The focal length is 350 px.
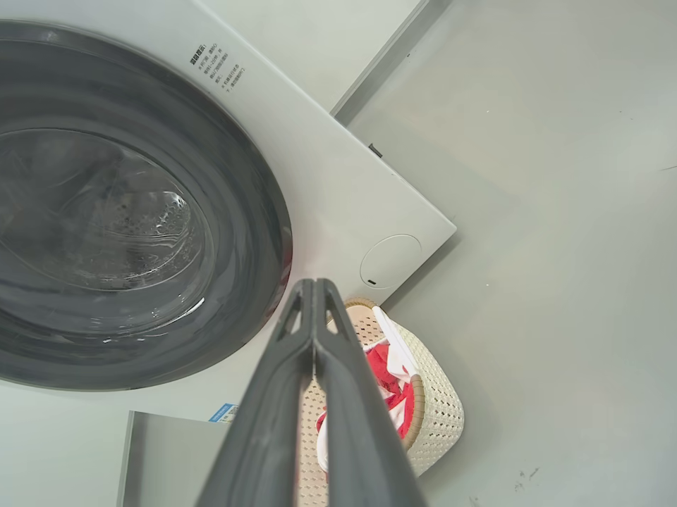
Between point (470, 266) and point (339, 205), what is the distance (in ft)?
0.807

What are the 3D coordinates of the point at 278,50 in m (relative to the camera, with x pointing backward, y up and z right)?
(-0.978, 0.555, -0.164)

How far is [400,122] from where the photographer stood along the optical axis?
938mm

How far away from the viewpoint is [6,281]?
43.0 centimetres

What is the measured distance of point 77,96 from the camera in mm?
325

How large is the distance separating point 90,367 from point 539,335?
2.128ft

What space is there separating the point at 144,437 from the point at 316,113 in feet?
4.634

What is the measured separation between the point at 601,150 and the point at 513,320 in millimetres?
276

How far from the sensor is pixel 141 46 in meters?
0.335

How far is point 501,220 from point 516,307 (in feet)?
0.511

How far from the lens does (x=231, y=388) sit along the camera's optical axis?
0.633 m

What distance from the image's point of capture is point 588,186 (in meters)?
0.497

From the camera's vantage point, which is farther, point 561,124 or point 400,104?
point 400,104

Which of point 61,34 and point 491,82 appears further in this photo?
point 491,82

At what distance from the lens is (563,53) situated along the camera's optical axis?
64.0 cm

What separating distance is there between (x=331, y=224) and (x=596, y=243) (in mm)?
350

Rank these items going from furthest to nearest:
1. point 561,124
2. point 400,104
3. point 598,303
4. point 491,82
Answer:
point 400,104 > point 491,82 > point 561,124 > point 598,303

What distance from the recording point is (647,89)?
497 millimetres

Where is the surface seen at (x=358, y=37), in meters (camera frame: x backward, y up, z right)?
(-1.002, 0.600, 0.055)

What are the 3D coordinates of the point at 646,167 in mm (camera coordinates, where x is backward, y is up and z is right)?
(-452, 112, 398)

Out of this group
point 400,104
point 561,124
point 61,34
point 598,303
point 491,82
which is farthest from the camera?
point 400,104

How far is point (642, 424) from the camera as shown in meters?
0.335

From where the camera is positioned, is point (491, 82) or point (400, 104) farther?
point (400, 104)
